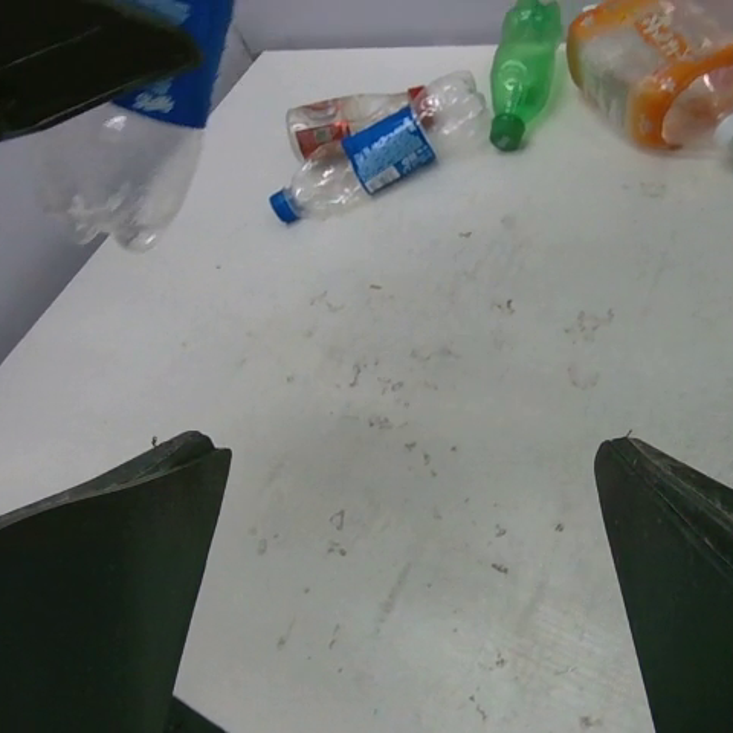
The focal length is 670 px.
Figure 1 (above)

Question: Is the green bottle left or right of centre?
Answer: right

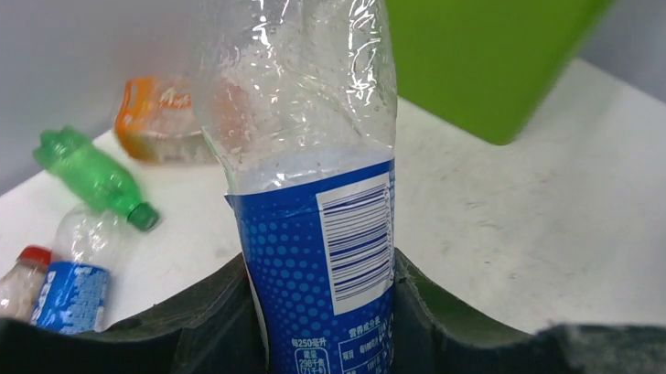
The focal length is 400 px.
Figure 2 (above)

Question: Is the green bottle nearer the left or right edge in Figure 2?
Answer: left

